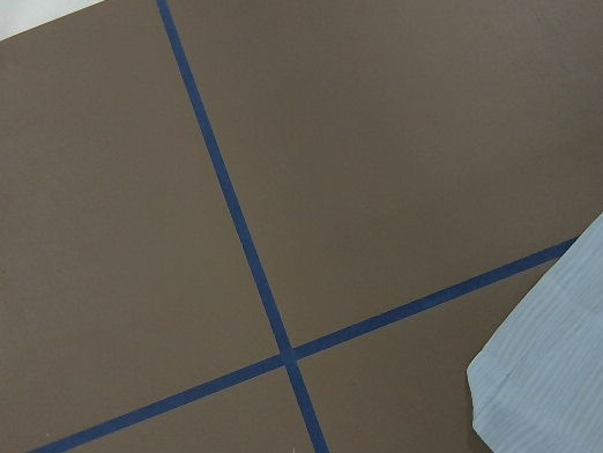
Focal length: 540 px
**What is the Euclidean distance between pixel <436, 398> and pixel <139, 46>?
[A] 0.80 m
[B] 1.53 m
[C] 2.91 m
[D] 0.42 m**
D

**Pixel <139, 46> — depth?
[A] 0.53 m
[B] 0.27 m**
A

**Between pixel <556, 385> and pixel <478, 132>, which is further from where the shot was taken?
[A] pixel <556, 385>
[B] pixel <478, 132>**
B

